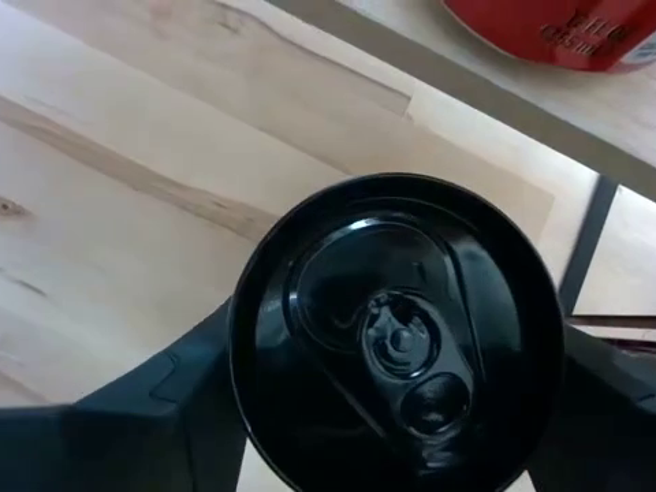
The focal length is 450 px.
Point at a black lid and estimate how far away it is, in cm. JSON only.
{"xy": [395, 316], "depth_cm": 7.0}
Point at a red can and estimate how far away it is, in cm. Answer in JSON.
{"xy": [581, 34], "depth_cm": 7.2}
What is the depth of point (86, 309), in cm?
20.9
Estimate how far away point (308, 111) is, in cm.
23.7
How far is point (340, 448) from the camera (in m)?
0.069
